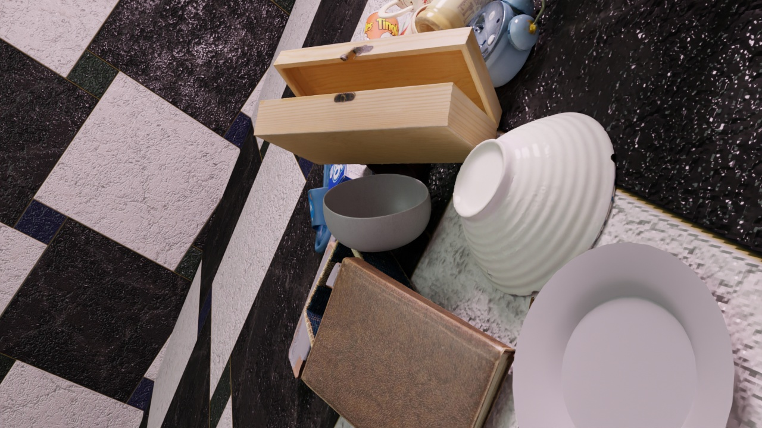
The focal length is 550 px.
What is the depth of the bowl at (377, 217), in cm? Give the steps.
Opposite edges: (323, 212), (430, 212)
Actual size: about 13.4 cm
Size in the image = 430 - 323 = 107 px
Depth = focal length * actual size / size in the image = 550 * 13.4 / 107 = 68.9 cm
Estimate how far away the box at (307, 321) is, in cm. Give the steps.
Opposite edges: (337, 240), (292, 371)
Actual size: about 22.3 cm
Size in the image = sqrt((337 - 292)^2 + (371 - 240)^2) = 139 px
Depth = focal length * actual size / size in the image = 550 * 22.3 / 139 = 88.2 cm
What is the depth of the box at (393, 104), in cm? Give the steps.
Opposite edges: (254, 121), (495, 90)
Actual size: about 27.7 cm
Size in the image = sqrt((495 - 254)^2 + (121 - 90)^2) = 243 px
Depth = focal length * actual size / size in the image = 550 * 27.7 / 243 = 62.7 cm
